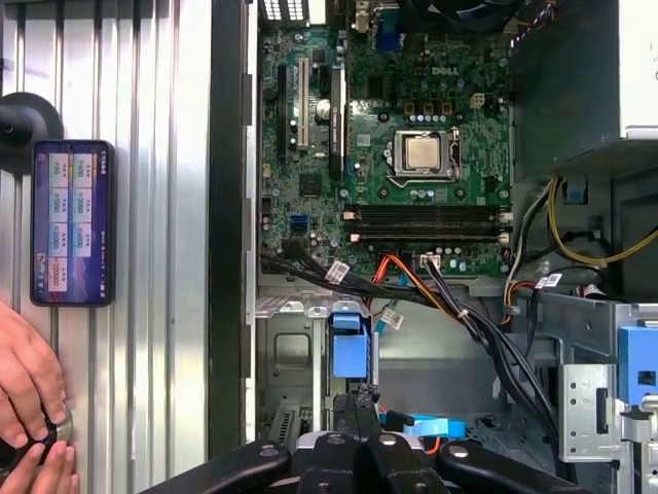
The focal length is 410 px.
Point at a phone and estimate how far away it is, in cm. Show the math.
Pixel: (71, 220)
Opposite edges: (72, 306), (74, 140)
Size in pixels = sqrt((74 - 72)**2 + (306 - 140)**2) = 166 px
True size ~ 16.5 cm
Depth = focal length * true size / size in pixels = 410 * 16.5 / 166 = 40.8 cm
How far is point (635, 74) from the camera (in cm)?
25.8
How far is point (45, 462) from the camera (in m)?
0.380
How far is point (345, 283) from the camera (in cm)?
32.9
